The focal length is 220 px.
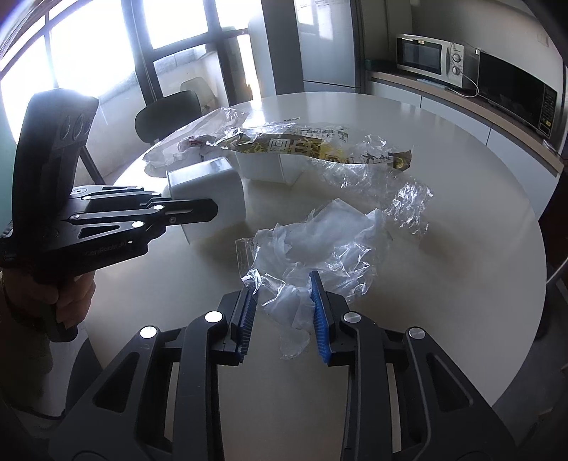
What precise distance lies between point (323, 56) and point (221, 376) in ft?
4.885

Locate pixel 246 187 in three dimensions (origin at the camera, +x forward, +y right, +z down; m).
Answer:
(0.243, -0.040, -0.041)

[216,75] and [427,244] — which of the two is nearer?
[427,244]

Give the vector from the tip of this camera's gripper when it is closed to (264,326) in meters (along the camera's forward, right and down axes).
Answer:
(0.002, -0.013, 0.030)

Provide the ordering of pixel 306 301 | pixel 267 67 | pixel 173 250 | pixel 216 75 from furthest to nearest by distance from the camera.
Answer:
1. pixel 216 75
2. pixel 267 67
3. pixel 173 250
4. pixel 306 301

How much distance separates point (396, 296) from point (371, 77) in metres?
1.274

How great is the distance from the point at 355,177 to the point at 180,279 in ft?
0.568

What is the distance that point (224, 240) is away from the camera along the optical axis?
190mm

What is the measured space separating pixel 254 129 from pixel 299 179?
73 mm

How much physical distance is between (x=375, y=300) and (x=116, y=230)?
0.163 metres

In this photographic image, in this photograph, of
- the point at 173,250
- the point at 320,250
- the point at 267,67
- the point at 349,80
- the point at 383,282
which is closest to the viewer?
the point at 320,250

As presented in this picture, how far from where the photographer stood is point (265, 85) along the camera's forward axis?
158.1 cm

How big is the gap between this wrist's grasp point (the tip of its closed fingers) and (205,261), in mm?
82

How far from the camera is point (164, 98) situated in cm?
111.1

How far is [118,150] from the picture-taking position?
206.1 cm

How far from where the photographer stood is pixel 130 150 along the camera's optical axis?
7.125 feet

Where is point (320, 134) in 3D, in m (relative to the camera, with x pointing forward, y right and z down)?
(0.190, 0.035, -0.084)

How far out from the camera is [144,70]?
3.797 feet

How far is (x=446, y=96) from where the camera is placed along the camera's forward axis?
63.1 centimetres

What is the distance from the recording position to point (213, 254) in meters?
0.181

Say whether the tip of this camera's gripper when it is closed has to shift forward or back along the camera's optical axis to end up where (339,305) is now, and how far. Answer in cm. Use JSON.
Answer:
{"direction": "back", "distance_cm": 4.4}

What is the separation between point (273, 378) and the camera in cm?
10.6

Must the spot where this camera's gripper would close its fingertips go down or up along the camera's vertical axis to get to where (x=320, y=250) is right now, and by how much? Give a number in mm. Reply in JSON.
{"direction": "up", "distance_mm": 22}

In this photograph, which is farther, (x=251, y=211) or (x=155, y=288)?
(x=251, y=211)

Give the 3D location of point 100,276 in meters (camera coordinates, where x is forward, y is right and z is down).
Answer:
(0.174, -0.201, 0.057)

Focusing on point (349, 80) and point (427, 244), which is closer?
point (427, 244)

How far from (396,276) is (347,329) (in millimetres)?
94
